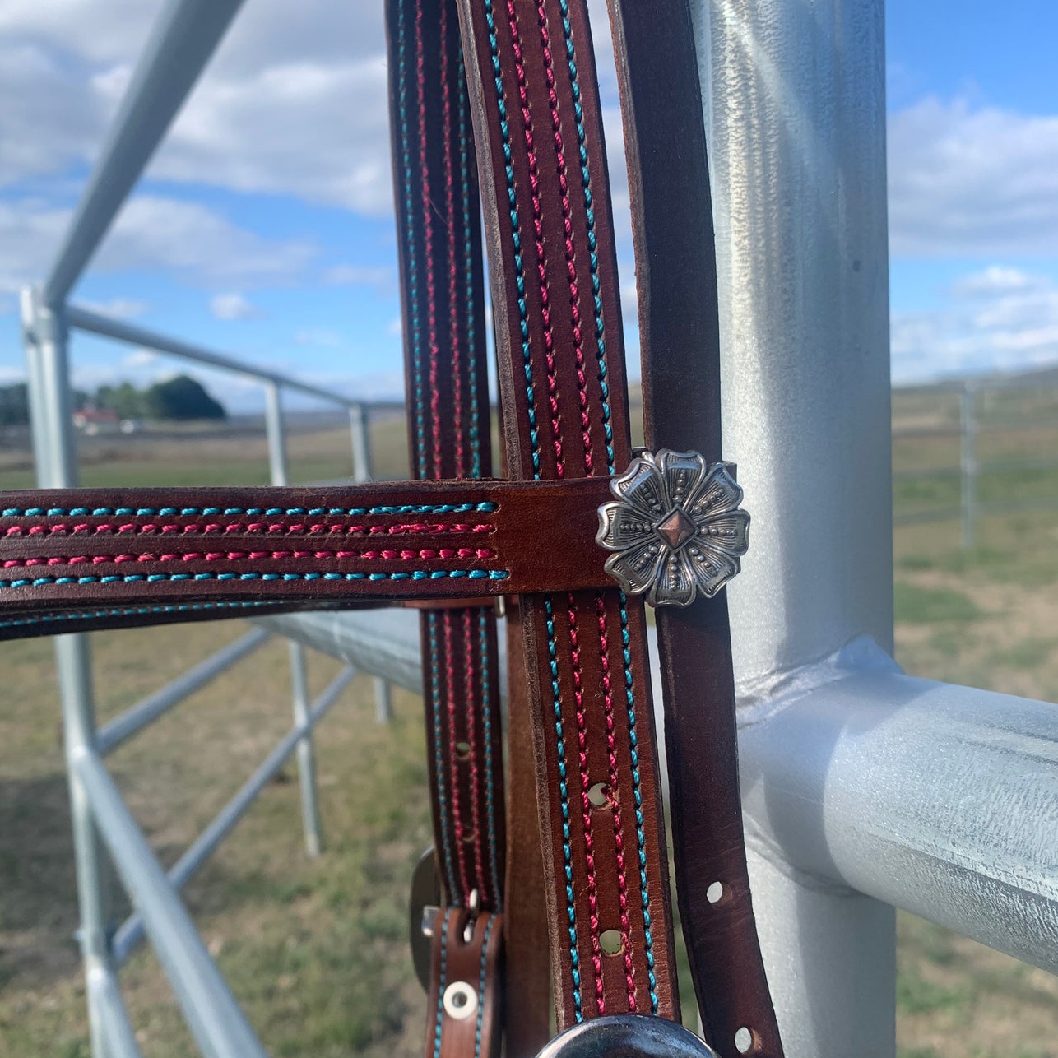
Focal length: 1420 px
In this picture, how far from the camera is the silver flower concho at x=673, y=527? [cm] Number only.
24.3
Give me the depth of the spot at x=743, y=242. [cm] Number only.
25.6
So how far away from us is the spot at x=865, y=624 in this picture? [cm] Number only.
26.0
